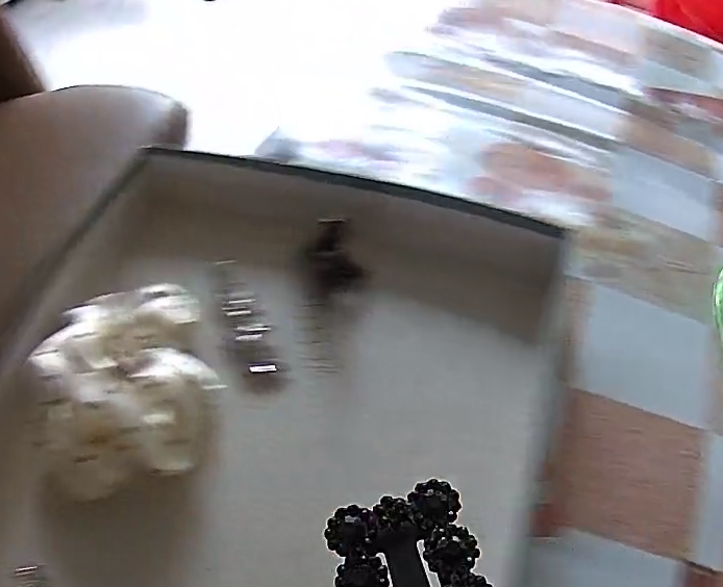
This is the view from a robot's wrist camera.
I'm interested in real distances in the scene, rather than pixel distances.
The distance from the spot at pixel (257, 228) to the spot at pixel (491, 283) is 11.5 cm.
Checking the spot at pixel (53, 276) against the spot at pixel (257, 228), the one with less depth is the spot at pixel (53, 276).
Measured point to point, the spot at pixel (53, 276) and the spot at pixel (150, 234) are 6.2 cm apart.
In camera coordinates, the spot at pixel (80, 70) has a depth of 158.0 cm.
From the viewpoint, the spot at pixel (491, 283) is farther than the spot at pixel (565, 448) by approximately 4.9 cm.
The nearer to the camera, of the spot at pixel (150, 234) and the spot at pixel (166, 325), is the spot at pixel (166, 325).
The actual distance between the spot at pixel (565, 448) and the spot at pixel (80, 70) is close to 173.3 cm.
